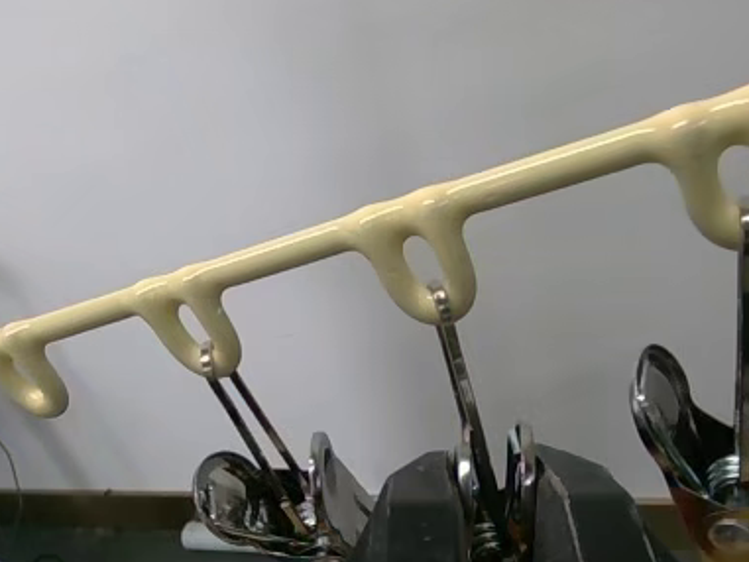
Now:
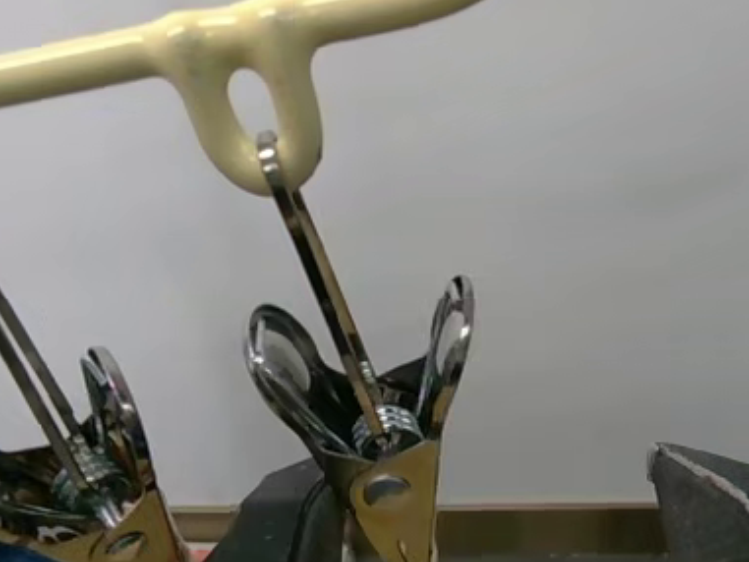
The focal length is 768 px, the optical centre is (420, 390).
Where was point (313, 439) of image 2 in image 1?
moved
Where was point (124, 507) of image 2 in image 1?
moved
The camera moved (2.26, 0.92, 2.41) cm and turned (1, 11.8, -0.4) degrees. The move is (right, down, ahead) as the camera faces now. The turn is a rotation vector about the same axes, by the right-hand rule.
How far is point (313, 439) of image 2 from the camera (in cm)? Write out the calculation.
Same point in image 1: it moved, so can't triangulate
Depth ≈ 10.4 cm
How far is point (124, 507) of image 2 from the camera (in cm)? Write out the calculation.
Same point in image 1: it moved, so can't triangulate
Depth ≈ 12.6 cm
